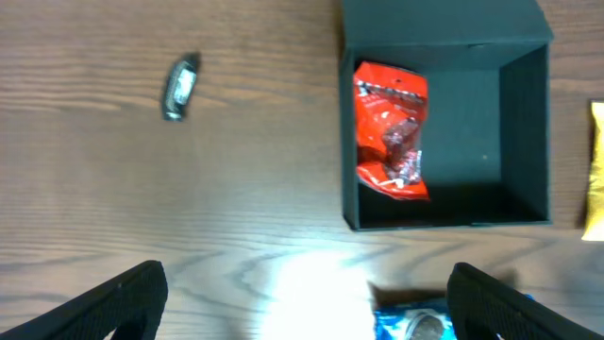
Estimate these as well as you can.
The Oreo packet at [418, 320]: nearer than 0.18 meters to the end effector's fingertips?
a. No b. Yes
a
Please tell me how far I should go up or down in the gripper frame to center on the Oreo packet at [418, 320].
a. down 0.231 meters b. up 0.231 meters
a
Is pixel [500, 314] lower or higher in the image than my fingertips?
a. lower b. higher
a
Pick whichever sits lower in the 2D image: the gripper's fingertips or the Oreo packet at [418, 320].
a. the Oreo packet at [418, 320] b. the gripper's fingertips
a
